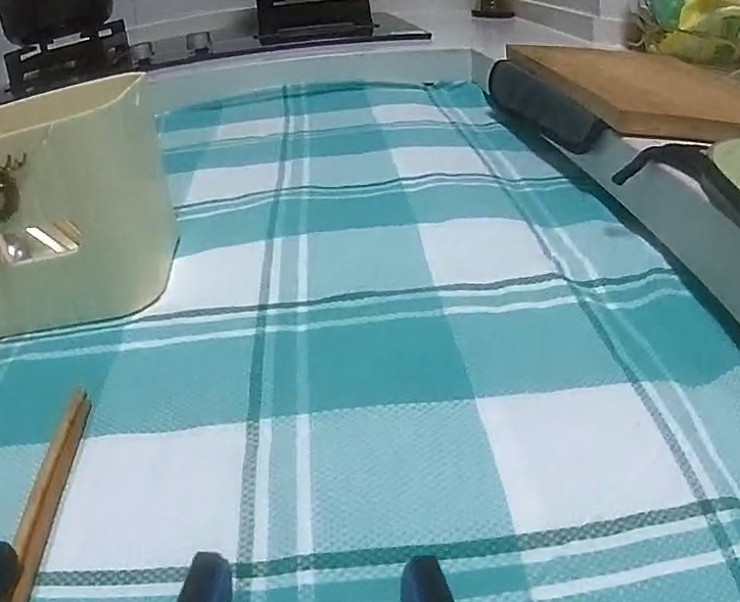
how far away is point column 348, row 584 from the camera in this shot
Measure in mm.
194 mm

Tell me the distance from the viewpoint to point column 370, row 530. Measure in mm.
212 mm

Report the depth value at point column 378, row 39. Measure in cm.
84.6 cm

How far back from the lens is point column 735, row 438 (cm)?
24.0 cm

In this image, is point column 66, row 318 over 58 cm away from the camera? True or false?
False

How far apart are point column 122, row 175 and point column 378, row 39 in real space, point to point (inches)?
24.6 in

